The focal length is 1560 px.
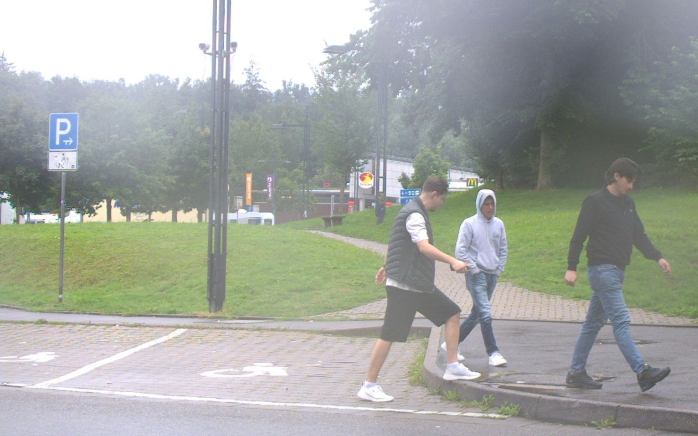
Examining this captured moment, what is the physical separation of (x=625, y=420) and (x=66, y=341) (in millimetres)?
10111

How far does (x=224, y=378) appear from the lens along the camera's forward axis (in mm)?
15418

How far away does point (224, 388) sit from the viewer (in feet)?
47.6

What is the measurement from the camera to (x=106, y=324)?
21.8 m

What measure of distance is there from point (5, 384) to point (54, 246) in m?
15.7

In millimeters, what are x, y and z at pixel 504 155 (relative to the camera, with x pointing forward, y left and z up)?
(53615, -5331, 2146)

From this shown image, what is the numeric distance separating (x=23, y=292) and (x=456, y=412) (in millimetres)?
16711

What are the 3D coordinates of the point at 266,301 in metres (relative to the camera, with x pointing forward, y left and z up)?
(24.23, 1.28, -1.29)

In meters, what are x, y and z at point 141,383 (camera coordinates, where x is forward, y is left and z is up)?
(14.92, 1.99, -1.58)

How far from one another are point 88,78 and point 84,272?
4.72m

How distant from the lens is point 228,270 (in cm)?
2319

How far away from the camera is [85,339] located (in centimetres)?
1988

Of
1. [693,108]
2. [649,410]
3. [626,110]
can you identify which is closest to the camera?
[649,410]

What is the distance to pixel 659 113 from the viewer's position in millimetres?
43183

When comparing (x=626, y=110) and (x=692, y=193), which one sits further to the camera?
(x=626, y=110)

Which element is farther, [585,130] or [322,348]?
[585,130]

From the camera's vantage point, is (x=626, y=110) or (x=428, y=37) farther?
(x=626, y=110)

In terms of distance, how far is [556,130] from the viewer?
4629 cm

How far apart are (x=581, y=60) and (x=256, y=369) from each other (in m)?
35.6

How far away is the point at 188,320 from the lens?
882 inches

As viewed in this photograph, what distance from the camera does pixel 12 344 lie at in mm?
19538

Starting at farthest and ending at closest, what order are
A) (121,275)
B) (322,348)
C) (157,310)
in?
(121,275) > (157,310) > (322,348)

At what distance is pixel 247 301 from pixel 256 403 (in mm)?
10998
